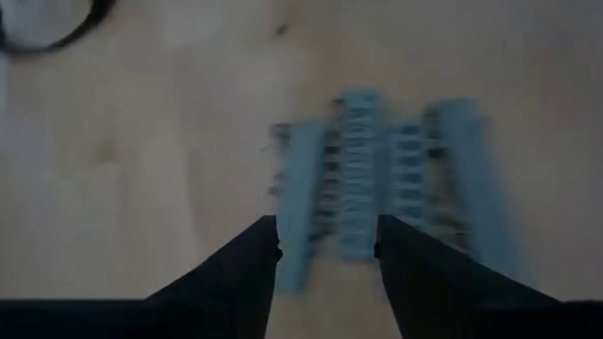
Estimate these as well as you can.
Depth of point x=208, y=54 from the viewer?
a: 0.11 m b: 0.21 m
b

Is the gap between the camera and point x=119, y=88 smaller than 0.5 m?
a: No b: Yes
b

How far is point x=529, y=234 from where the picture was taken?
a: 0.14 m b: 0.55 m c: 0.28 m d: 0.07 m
a

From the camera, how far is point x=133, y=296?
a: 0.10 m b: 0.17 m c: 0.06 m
b

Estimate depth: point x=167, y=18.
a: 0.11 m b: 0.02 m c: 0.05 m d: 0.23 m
d

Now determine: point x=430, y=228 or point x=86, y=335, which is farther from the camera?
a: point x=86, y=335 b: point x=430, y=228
b

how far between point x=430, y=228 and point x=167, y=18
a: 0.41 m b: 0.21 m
b

